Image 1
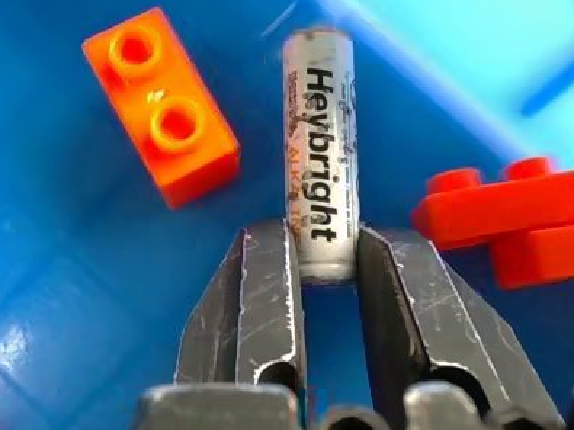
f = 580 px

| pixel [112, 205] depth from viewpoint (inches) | 4.4 |
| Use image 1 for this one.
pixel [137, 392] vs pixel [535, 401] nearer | pixel [535, 401] |
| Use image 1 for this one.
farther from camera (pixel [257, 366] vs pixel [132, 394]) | pixel [132, 394] |
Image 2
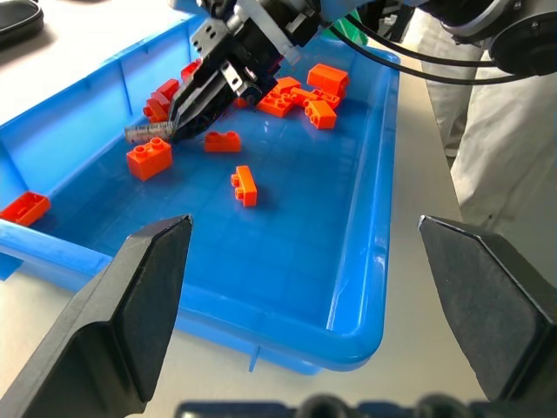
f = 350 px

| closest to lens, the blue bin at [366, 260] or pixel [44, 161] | blue bin at [366, 260] |
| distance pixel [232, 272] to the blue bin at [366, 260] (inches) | 3.5 |
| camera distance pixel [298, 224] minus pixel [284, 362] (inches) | 2.9 |
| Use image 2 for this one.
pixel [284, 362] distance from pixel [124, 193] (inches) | 6.4 |
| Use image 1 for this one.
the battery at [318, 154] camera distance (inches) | 4.0 |
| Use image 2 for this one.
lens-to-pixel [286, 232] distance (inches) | 9.6 |
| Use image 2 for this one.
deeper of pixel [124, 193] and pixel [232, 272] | pixel [124, 193] |
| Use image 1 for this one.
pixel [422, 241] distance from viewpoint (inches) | 3.7 |
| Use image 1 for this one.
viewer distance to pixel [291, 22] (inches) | 4.8 |
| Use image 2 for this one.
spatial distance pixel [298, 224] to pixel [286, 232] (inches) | 0.5 |
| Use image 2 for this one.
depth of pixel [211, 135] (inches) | 11.5 |
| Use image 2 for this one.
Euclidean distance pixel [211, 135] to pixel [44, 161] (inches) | 4.9 |
